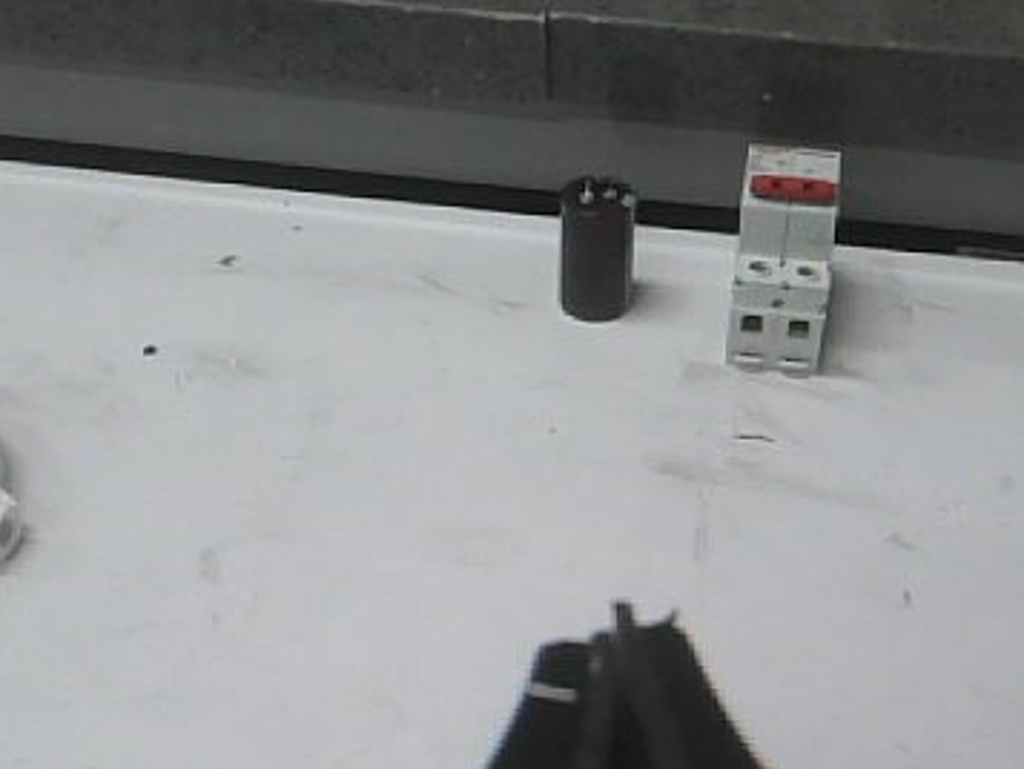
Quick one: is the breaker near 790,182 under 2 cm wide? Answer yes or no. No.
